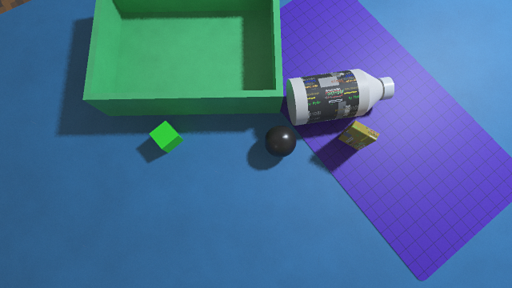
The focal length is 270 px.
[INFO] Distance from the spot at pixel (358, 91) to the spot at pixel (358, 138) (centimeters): 5.9 centimetres
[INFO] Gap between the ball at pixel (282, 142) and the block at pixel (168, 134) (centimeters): 11.4 centimetres
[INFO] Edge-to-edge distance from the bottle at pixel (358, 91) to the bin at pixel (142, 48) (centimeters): 0.9 centimetres
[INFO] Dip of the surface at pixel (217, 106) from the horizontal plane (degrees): 90 deg
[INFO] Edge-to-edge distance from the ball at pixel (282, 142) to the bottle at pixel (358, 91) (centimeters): 0.7 centimetres
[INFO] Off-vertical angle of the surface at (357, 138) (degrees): 0 deg
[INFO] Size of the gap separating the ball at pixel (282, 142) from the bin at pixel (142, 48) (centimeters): 2.6 centimetres
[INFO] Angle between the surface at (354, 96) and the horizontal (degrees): 28 deg
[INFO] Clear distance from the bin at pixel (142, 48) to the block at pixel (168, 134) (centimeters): 1.7 centimetres
